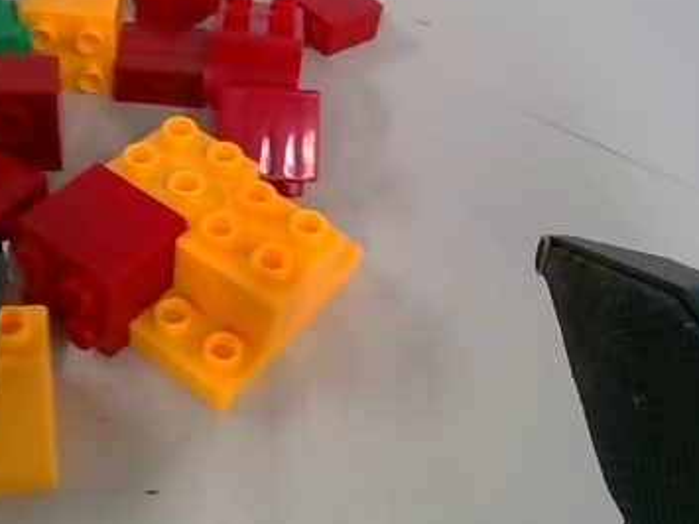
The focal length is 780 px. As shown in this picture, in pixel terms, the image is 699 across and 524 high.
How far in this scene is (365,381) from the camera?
209 mm

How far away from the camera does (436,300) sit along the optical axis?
0.231 m

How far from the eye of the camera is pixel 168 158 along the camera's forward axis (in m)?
0.206

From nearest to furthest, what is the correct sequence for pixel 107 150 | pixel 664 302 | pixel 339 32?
pixel 664 302, pixel 107 150, pixel 339 32

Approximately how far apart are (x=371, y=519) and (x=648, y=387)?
113 millimetres

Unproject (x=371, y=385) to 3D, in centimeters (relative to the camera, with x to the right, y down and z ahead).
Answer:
(0.5, 3.2, 20.9)

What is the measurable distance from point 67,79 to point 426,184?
0.125 m

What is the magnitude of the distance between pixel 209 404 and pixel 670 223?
0.165 m

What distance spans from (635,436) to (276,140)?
0.534 ft

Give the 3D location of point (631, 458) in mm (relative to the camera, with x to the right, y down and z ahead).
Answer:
(29, 21, 87)

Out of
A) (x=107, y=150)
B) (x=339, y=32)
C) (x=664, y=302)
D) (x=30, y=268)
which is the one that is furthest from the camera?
(x=339, y=32)

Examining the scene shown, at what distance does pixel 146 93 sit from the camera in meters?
0.255

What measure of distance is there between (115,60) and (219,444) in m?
0.133

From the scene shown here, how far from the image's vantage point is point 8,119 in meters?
0.215

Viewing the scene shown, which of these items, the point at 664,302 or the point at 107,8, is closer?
the point at 664,302

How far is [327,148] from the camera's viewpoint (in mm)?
266

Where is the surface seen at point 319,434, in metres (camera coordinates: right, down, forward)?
(-0.008, 0.043, 0.196)

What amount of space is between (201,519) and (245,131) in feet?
0.362

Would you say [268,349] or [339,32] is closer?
[268,349]

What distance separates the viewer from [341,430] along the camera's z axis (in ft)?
0.651

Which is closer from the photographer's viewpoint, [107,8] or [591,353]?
[591,353]

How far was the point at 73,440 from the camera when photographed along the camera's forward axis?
0.588 feet

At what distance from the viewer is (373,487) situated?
189mm
